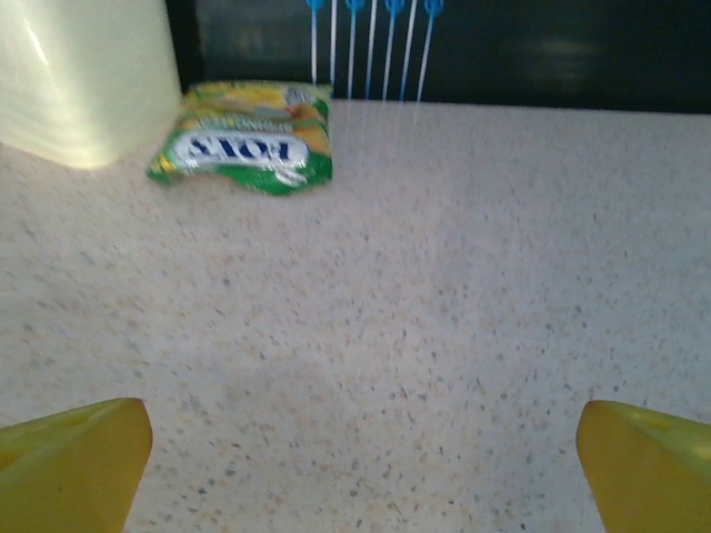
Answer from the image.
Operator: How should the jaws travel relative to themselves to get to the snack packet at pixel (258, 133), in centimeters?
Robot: left by 8.1 cm, up by 1.3 cm, forward by 27.3 cm
